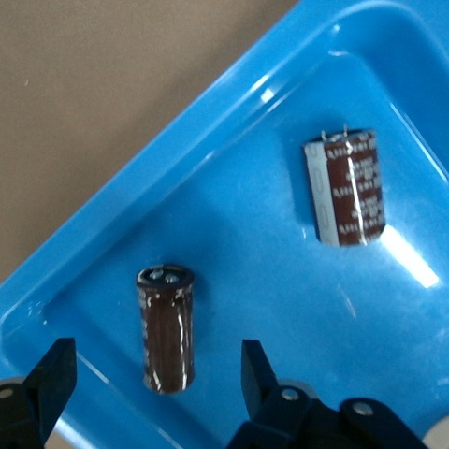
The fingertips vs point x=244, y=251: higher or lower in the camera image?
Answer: The fingertips are lower in the camera image.
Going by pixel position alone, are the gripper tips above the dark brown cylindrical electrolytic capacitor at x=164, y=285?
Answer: No.
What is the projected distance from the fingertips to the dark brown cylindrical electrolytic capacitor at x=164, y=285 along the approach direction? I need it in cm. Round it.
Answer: Still 1cm.
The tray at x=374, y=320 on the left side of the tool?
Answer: No
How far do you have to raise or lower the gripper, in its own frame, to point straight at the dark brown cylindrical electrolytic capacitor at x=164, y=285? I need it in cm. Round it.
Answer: It's 3cm up.
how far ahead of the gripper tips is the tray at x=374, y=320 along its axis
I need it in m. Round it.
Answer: Estimated 0.03m.
